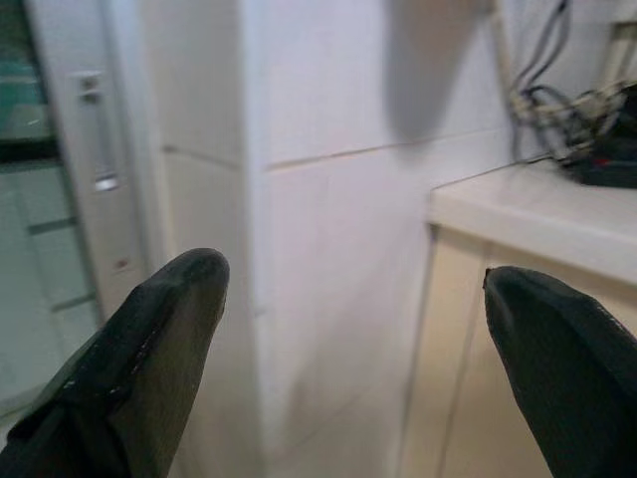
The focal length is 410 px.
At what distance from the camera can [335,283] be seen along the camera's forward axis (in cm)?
39.4

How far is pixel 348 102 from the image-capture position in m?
0.32

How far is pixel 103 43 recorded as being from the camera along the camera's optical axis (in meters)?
0.30

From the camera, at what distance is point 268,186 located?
0.30 metres

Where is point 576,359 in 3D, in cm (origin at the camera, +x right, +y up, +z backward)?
(4.4, -2.0, -6.8)

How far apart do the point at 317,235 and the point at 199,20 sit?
184mm

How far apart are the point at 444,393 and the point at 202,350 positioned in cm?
54.1

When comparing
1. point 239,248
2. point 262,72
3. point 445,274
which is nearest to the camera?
point 262,72

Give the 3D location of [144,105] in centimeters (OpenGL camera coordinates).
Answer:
(-14.2, 11.4, -32.4)

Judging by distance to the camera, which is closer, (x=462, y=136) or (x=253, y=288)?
(x=253, y=288)

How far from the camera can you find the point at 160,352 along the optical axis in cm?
6.6

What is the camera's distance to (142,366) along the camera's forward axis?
0.06 metres

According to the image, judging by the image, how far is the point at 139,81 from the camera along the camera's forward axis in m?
0.32

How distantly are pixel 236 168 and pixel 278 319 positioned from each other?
0.14 meters

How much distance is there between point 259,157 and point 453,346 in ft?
1.22

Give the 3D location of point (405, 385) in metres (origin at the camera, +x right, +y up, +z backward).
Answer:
(0.126, -0.207, -0.586)

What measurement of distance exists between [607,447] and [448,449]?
0.61 m

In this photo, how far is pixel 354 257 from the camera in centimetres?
40.0

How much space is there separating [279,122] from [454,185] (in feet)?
0.86

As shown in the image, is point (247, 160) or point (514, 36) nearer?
point (247, 160)

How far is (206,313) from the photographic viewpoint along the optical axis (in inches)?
3.51

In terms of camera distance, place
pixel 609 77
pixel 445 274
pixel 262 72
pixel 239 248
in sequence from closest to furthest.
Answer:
pixel 262 72, pixel 239 248, pixel 445 274, pixel 609 77

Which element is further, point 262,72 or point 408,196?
point 408,196
